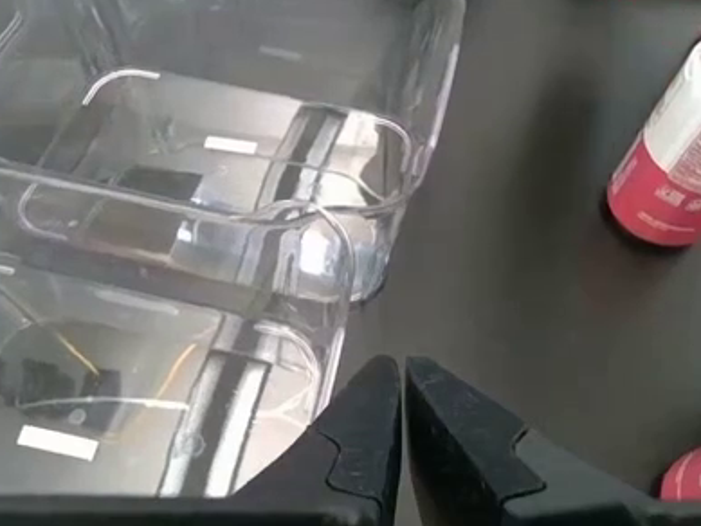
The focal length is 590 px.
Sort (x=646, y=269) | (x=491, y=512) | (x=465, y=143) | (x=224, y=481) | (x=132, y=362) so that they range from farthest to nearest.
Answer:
(x=465, y=143) → (x=646, y=269) → (x=132, y=362) → (x=224, y=481) → (x=491, y=512)

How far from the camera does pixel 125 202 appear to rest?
264mm

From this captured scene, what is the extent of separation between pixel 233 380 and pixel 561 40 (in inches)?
13.96

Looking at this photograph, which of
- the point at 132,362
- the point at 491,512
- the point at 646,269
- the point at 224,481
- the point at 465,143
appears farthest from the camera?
the point at 465,143

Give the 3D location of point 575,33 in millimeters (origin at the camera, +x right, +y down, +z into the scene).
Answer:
(174, -177, 456)

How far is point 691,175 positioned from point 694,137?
2.2cm

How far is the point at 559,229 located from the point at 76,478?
0.300m

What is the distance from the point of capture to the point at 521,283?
339 mm

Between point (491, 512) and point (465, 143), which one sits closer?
point (491, 512)

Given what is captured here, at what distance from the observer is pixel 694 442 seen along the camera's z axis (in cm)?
29.3

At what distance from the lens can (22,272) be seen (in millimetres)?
331

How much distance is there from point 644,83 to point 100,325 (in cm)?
40.5

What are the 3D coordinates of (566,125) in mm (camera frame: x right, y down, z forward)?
(149, -95, 405)

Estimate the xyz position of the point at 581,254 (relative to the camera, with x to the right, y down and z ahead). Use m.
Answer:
(0.139, -0.005, 0.351)

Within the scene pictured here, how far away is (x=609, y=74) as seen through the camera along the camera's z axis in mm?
433

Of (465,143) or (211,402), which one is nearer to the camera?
(211,402)

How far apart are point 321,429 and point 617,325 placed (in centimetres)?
29.6

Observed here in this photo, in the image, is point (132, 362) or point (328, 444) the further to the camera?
point (132, 362)

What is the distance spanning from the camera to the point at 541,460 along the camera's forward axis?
0.065m

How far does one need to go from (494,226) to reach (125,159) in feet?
0.779

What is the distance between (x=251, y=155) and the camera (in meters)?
0.381

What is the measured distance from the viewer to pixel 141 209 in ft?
0.883

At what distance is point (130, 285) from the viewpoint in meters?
0.329
